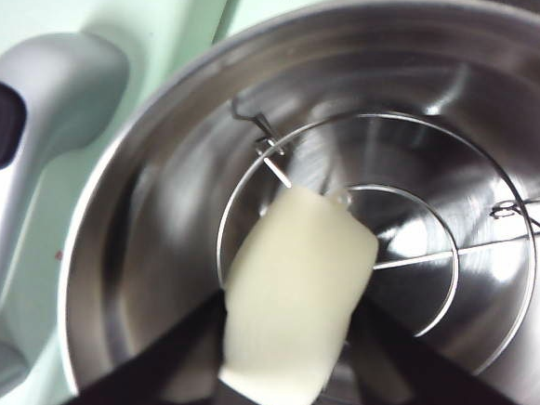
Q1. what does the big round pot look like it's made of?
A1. It looks like shiny metal, probably stainless steel.

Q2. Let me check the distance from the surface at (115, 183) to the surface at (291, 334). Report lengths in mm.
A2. 56

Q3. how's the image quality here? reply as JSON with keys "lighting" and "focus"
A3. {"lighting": "bright, with reflections on the metal", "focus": "somewhat soft"}

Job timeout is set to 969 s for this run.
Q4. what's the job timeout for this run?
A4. 969 s

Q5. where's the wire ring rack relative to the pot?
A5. The wire rack is inside the pot.

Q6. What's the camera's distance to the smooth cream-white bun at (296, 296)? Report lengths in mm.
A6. 103

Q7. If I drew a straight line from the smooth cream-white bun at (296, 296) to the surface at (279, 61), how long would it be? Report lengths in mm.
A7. 57

